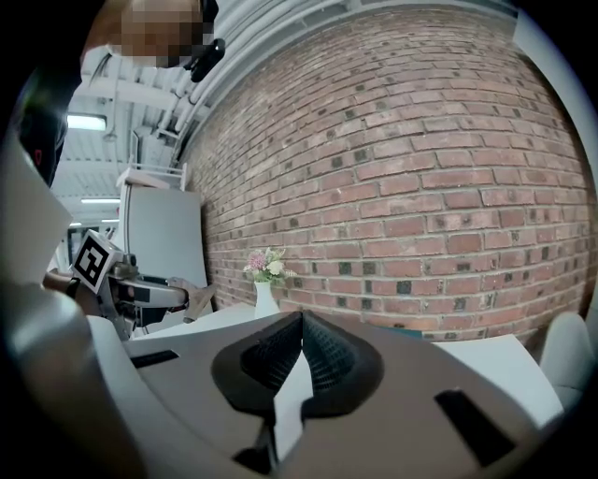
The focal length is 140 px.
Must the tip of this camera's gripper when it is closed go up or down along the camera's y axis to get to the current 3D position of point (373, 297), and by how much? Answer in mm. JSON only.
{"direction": "down", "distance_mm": 137}

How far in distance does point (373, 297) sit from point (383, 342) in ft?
1.374

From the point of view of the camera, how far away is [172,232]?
0.794 m

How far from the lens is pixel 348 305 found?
0.455m

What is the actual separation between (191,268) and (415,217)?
4.253 feet

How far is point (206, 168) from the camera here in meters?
1.056

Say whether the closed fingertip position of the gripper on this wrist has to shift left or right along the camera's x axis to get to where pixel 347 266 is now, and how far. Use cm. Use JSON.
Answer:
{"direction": "right", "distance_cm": 16.3}

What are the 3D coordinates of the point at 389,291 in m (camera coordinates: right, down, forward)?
(0.276, 0.161, 0.383)

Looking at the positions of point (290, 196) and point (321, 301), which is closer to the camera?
point (321, 301)

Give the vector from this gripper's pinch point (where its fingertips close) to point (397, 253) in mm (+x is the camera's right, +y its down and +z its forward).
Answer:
(294, -14, 262)

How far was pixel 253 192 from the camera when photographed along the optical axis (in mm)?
687

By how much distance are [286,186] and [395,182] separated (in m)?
0.409

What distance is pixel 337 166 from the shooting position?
44.9cm

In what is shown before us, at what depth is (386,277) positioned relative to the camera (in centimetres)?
38.8

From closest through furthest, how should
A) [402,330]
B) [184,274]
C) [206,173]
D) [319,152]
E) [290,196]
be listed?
[402,330], [319,152], [290,196], [184,274], [206,173]

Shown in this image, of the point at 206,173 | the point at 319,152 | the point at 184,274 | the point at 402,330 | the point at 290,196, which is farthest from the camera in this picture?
the point at 206,173

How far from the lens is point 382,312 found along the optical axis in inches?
15.48

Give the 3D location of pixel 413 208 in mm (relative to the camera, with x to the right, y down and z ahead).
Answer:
(324, -91, 336)

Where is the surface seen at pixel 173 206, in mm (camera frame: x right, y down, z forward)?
(-915, -241, 796)

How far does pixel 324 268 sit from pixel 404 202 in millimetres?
336

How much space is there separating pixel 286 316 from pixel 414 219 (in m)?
0.429

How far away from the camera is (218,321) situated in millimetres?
578

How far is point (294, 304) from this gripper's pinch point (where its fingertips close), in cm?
53.1

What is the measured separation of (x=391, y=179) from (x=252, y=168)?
65.2 centimetres

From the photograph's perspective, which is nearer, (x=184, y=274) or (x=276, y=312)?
(x=276, y=312)

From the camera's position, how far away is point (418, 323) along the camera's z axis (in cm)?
32.9

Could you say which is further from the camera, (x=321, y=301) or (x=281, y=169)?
(x=281, y=169)
